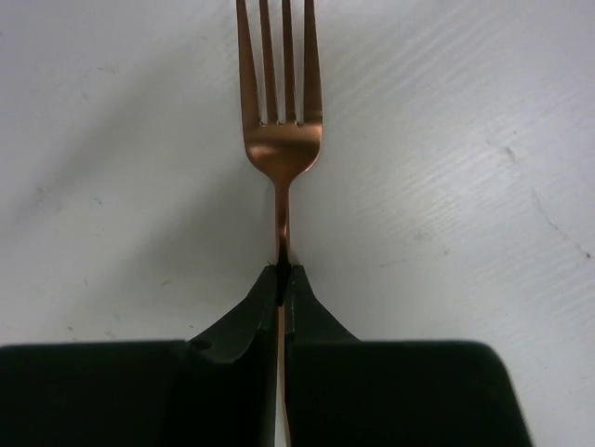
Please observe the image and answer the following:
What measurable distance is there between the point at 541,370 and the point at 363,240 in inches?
4.43

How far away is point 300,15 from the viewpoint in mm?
110

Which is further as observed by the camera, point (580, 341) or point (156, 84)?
point (580, 341)

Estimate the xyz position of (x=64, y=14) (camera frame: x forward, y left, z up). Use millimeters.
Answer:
(111, 72, 65)

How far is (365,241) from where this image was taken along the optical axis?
0.472ft

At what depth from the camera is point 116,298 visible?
0.525ft

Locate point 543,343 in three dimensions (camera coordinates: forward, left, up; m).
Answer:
(0.164, -0.111, -0.053)

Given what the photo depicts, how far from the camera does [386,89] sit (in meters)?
0.119

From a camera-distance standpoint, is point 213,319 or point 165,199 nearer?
point 165,199

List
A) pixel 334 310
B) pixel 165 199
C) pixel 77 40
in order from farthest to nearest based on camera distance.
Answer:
1. pixel 334 310
2. pixel 165 199
3. pixel 77 40

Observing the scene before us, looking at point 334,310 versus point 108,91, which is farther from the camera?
point 334,310

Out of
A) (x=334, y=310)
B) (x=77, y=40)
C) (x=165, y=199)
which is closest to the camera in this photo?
(x=77, y=40)

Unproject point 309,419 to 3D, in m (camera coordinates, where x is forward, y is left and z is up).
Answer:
(0.029, -0.001, -0.016)

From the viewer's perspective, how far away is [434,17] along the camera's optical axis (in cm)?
10.9

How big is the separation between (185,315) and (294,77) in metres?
0.110

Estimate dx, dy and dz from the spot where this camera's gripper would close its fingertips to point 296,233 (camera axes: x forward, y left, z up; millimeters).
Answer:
(-6, -4, 16)

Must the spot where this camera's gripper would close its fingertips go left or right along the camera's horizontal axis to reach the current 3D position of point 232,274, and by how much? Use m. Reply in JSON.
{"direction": "left", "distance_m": 0.022}

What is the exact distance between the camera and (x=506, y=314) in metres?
0.158

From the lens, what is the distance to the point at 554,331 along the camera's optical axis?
0.162 m

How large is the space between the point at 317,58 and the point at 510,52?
0.198 ft

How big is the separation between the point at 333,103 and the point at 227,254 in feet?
0.232

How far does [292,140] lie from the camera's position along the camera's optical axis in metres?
0.124

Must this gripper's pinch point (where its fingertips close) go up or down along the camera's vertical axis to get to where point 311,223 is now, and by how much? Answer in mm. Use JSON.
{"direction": "up", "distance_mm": 20}

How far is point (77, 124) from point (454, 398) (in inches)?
5.53

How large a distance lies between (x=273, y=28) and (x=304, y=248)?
7.8 centimetres

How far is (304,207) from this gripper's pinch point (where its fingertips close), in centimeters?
2.9

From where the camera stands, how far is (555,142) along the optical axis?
125 millimetres
